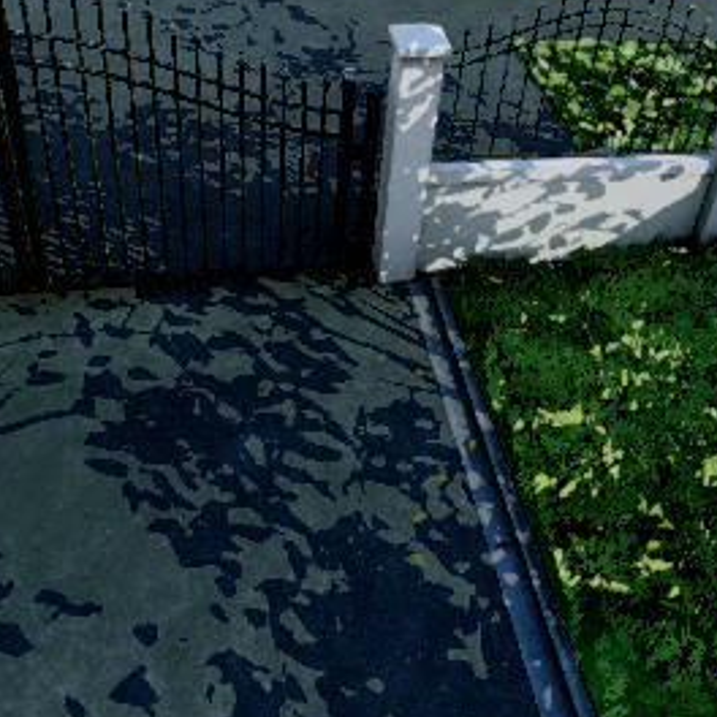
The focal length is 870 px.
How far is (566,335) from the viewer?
7798mm

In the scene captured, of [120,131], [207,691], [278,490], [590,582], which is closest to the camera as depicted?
[207,691]

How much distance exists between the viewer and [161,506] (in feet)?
21.6

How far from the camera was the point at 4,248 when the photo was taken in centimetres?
838

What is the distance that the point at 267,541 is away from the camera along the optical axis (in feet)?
21.1

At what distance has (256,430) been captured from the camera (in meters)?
7.07

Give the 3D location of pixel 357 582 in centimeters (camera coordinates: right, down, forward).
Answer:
(4, 142, 627)

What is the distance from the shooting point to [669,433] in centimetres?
705

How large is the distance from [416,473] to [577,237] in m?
3.15

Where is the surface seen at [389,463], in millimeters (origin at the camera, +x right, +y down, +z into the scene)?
(278, 730, 6928)

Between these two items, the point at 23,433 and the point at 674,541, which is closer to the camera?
the point at 674,541

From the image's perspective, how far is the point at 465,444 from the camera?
23.3 feet

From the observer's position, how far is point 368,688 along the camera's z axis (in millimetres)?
5812

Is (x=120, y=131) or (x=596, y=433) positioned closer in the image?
(x=596, y=433)

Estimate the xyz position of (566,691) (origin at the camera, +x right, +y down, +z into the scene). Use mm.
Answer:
(1342, 2008, 5859)

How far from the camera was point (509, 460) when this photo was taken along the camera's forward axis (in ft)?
23.2

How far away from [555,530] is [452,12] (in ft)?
29.8

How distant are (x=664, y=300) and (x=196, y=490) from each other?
4.56 metres

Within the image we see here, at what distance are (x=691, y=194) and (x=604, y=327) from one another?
178cm

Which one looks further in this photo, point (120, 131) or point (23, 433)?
point (120, 131)

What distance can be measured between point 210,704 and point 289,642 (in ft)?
1.83

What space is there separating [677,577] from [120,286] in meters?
5.19

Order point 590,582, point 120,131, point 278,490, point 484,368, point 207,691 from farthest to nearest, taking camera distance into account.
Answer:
point 120,131 > point 484,368 > point 278,490 > point 590,582 > point 207,691
